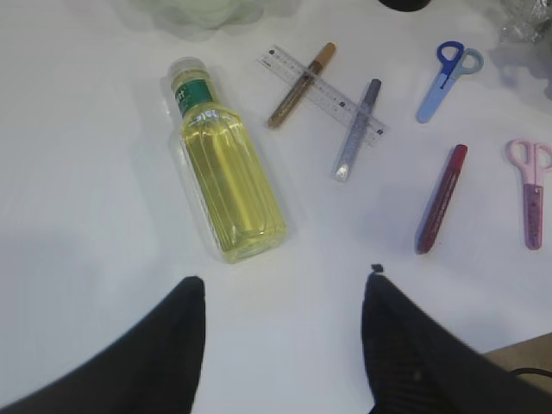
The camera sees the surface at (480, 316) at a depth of 15.4 in.
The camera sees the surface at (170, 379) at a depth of 3.4 in.
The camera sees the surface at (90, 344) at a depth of 14.2 in.
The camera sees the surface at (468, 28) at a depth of 20.5 in.
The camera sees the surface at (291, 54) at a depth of 19.3 in.
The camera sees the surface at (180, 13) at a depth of 19.1 in.
